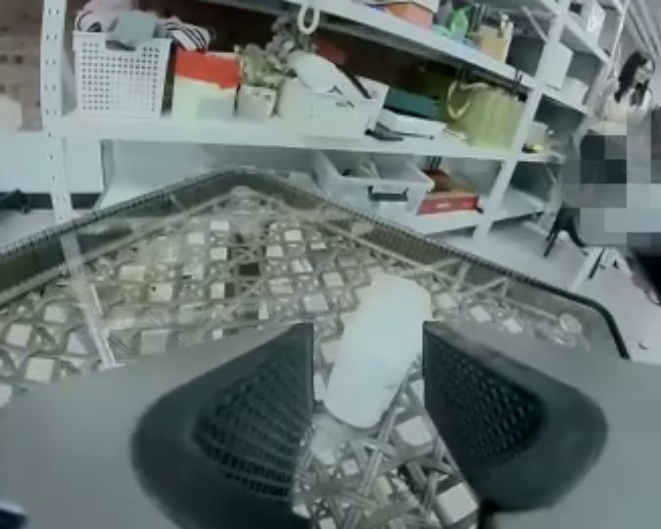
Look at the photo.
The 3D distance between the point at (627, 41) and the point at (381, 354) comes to 564.9 centimeters.
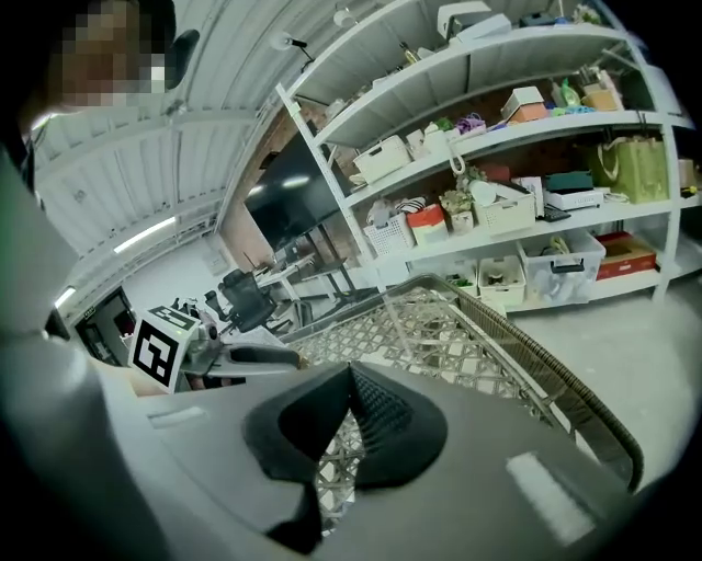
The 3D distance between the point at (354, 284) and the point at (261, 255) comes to 215.4 centimeters.
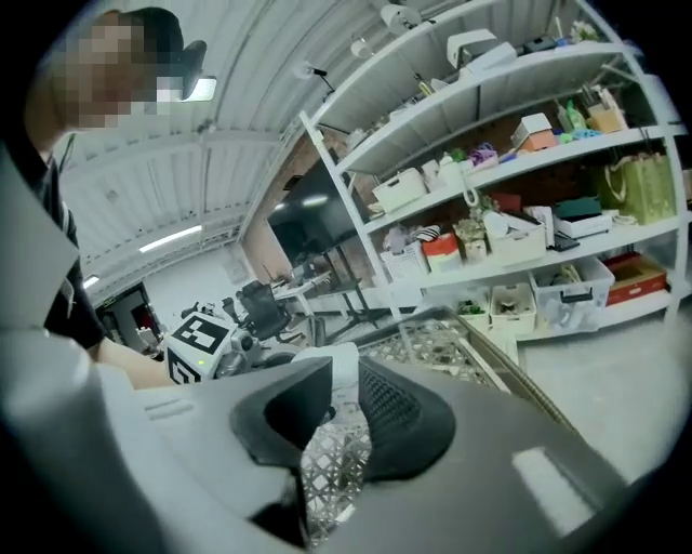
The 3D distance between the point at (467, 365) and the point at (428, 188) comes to 81.1 centimeters.
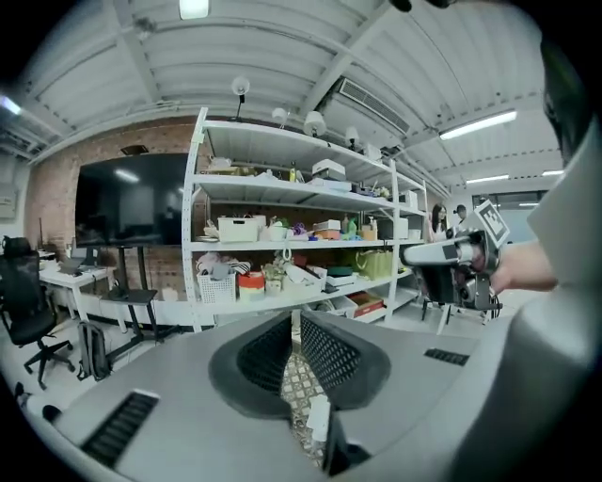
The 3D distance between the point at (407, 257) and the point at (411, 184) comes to 225.4 centimeters.
